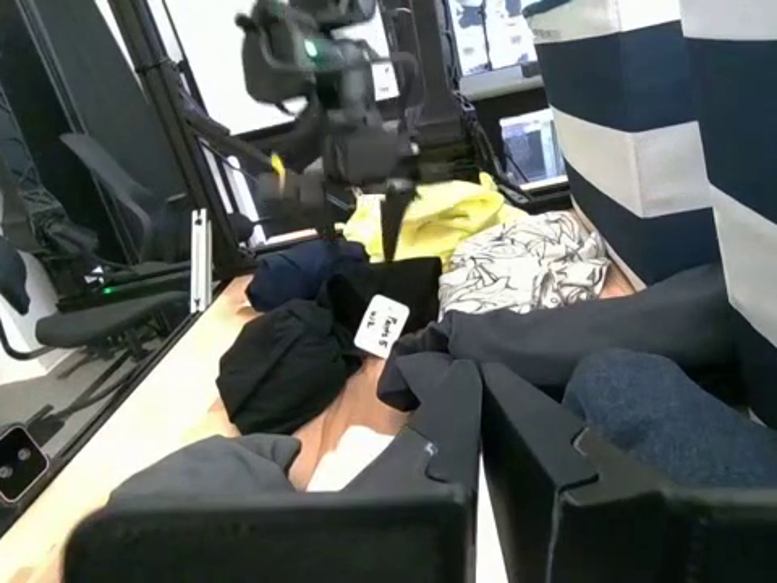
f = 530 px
If the hand keeps moving straight where it points, how far until the fingertips are level with the grey garment seen at (224, 470)? Tell me briefly.

13.9 centimeters in the pointing direction.

What distance lies between the white tag and the tips of the gripper? Tell me briefly.

About 37.6 centimeters from the white tag.

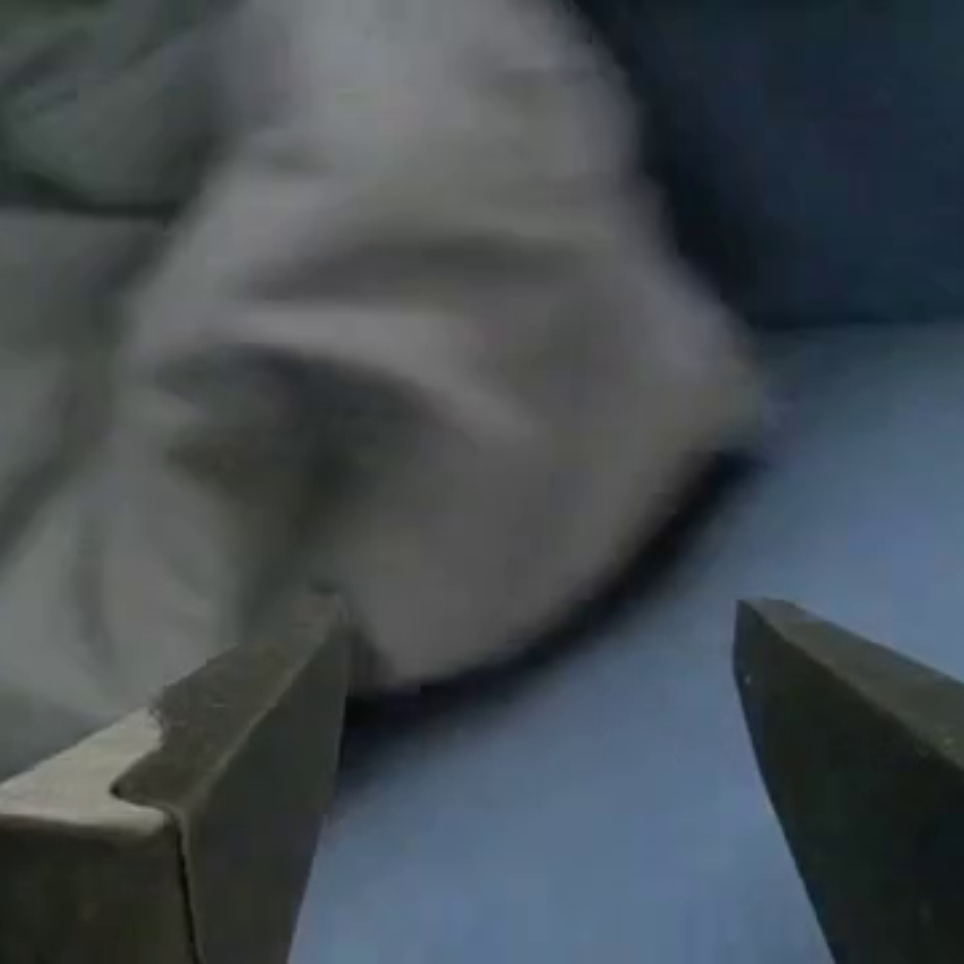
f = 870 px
If the hand keeps moving straight where it points, how far until the fingertips are level with the grey garment seen at (258, 239)? Tell me briefly.

9.2 centimeters in the pointing direction.

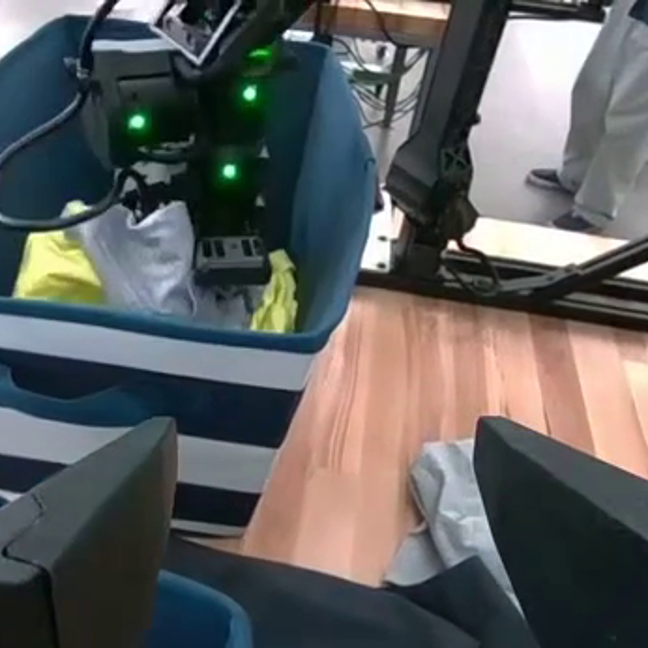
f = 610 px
If the hand keeps moving straight where it points, how far until the fingertips are level with the grey garment seen at (452, 536)? Tell me briefly.

31.3 centimeters in the pointing direction.

